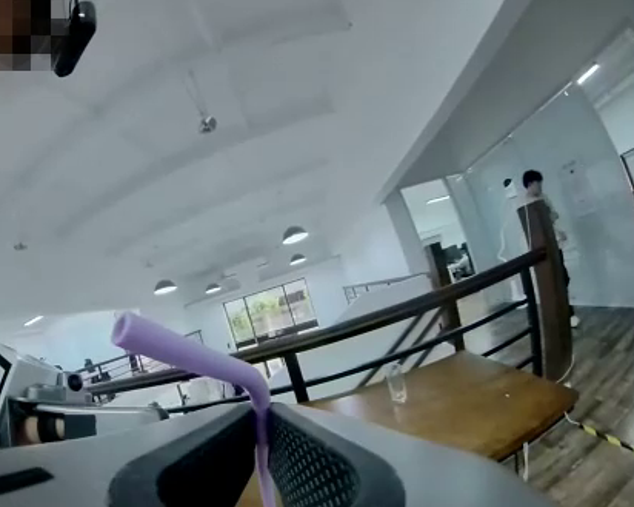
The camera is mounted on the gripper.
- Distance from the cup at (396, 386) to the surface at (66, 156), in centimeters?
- 396 cm.
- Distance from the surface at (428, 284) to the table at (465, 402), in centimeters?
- 235 cm.
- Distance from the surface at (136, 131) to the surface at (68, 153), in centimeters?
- 94 cm.
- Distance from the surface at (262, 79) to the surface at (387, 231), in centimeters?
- 299 cm.
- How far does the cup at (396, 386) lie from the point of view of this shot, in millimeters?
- 761 mm.
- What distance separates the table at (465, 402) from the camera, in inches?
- 25 in.
